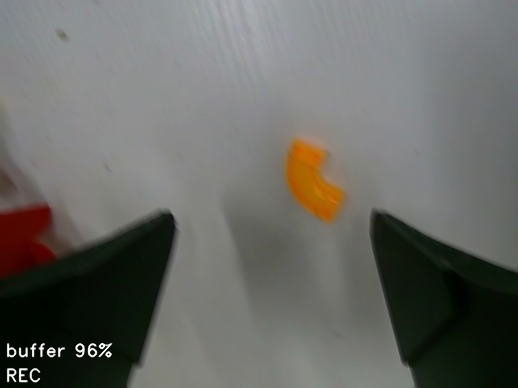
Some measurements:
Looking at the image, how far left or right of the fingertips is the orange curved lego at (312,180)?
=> right: 2.0 cm
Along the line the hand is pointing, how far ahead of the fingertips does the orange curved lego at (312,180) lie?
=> about 2.5 cm
